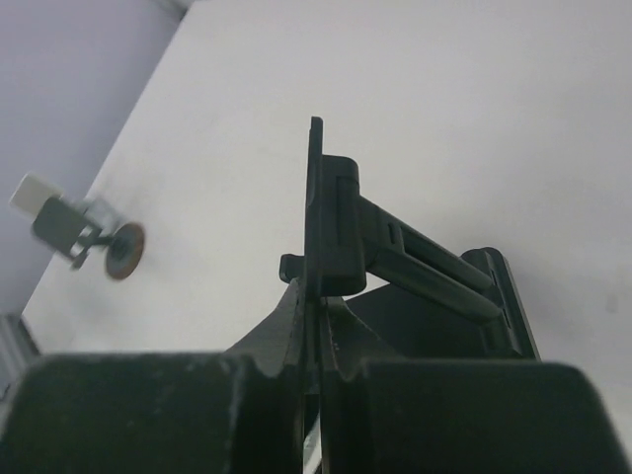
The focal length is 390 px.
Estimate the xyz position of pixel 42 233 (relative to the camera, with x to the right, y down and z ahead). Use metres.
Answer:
(-0.390, -0.012, 0.542)

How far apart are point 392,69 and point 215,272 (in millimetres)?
315

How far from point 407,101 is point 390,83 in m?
0.037

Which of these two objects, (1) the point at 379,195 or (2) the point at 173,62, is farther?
(2) the point at 173,62

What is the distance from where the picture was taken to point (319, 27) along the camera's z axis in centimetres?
52.9

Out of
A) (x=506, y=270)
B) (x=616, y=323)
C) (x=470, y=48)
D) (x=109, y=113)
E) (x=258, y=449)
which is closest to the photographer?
(x=258, y=449)

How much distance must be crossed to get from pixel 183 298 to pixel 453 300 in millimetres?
415

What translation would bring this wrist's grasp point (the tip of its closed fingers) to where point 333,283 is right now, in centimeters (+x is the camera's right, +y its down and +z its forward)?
(0.6, -0.6, -4.0)

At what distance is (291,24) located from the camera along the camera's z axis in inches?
22.35

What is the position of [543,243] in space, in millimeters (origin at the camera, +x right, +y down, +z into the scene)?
(173, 1, 292)

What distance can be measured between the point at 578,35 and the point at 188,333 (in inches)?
19.71

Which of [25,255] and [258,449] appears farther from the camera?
[25,255]

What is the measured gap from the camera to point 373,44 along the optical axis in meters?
0.461

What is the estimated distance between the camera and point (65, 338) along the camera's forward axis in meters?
0.617

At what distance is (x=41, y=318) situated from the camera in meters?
0.684

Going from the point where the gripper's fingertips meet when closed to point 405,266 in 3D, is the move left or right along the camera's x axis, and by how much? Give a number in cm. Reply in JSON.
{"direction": "right", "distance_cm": 3.1}

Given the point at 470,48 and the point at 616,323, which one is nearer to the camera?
the point at 616,323

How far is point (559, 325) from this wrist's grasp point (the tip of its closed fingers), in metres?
0.214

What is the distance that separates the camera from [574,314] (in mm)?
267

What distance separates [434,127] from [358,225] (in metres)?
0.298

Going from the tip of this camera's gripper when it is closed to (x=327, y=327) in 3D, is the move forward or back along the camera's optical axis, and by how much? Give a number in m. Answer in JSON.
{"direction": "back", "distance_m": 0.054}

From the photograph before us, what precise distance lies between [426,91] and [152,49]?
66.7cm

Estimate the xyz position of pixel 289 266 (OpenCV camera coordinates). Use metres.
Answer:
(-0.013, 0.012, 0.191)

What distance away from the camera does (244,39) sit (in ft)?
2.049

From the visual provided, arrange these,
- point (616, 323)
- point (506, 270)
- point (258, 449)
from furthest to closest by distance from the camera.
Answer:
point (616, 323) → point (506, 270) → point (258, 449)

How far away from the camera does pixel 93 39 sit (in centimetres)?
72.9

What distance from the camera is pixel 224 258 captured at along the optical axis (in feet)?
1.559
